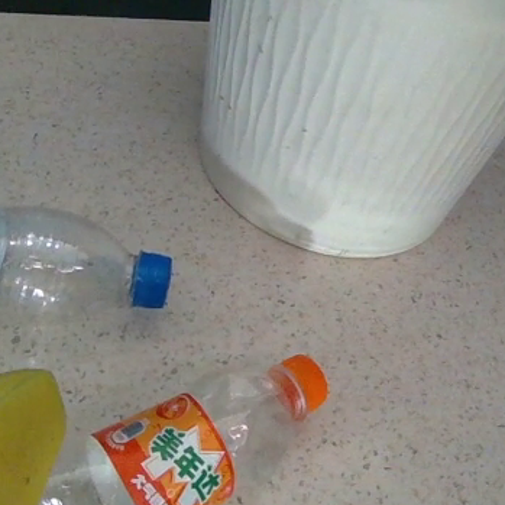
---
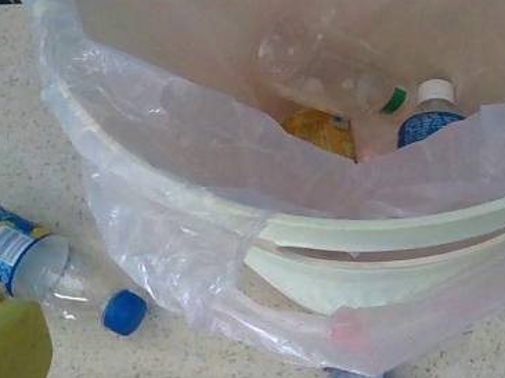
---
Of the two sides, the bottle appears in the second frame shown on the left.
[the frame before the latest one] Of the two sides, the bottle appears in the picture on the left.
